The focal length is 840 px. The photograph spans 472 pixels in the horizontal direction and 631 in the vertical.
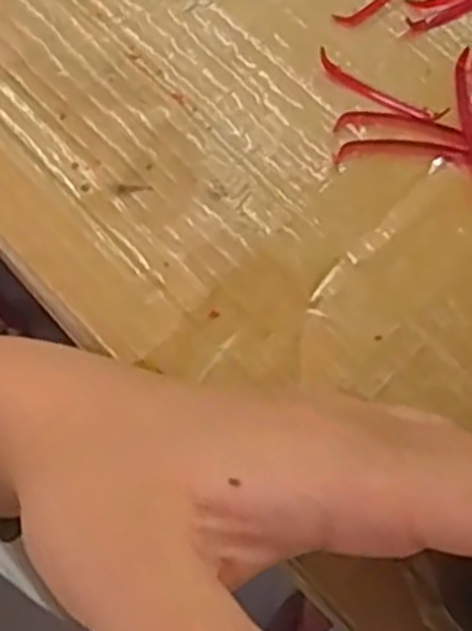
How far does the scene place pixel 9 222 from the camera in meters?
0.260

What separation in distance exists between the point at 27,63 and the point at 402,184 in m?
0.128

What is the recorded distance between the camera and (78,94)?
0.266 meters

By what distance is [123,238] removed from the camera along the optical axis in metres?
0.256

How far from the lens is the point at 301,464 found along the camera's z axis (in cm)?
16.7

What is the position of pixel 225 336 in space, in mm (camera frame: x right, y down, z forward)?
(-3, 6, 247)

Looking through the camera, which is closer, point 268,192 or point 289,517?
point 289,517

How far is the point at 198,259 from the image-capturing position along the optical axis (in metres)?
0.254

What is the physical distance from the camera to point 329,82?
26.4 cm

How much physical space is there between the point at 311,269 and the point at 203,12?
0.097m

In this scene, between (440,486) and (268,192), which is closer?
(440,486)

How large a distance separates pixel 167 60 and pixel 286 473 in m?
0.157

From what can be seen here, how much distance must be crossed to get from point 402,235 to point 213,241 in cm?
5.8

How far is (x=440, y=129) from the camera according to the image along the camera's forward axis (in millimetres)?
257

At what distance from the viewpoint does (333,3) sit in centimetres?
27.2

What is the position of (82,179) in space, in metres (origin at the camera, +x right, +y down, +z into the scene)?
(-0.048, -0.043, 0.261)

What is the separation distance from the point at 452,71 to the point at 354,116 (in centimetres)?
3.7

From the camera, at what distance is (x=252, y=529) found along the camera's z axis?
0.166 meters

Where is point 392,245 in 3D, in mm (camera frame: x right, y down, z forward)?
(47, -21, 253)

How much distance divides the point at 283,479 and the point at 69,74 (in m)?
0.163
